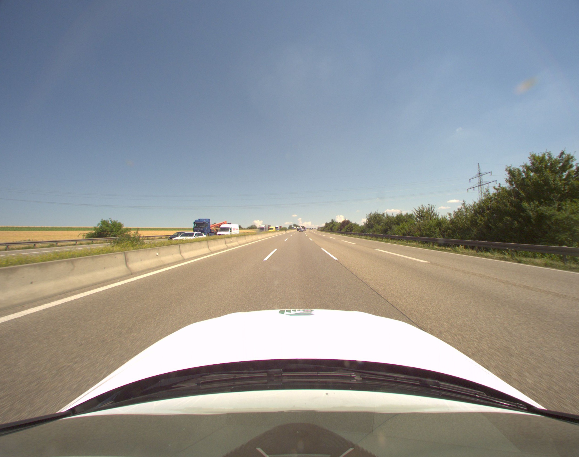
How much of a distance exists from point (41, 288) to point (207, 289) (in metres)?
3.60

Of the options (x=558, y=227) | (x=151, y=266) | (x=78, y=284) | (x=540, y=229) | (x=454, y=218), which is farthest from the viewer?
(x=454, y=218)

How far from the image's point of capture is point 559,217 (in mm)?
11456

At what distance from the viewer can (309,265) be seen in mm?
9114

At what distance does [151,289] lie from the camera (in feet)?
18.4

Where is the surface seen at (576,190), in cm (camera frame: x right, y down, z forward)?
(1673, -212, 1280)

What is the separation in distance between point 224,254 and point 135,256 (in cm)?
573

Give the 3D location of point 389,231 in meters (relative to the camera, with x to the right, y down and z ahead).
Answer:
(13.88, 0.63, 31.35)

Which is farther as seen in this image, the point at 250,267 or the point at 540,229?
the point at 540,229

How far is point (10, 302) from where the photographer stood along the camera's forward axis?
435 centimetres

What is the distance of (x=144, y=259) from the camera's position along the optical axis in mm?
8394

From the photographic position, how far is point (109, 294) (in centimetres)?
523

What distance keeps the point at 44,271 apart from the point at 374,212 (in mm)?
44760

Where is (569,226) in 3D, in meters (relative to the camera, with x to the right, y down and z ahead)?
(14.55, -0.04, 11.42)

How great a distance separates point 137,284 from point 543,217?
2001 centimetres

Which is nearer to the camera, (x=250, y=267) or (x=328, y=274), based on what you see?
(x=328, y=274)

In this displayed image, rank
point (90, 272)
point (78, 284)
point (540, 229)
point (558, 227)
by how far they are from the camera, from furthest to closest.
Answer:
point (540, 229) → point (558, 227) → point (90, 272) → point (78, 284)

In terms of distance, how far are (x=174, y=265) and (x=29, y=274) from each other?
4837 millimetres

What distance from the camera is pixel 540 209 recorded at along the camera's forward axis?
40.7 feet

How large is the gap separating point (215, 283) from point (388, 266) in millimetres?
6546

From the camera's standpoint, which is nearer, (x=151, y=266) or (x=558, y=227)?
(x=151, y=266)

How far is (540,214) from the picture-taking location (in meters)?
12.7

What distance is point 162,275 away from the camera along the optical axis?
7.41 meters
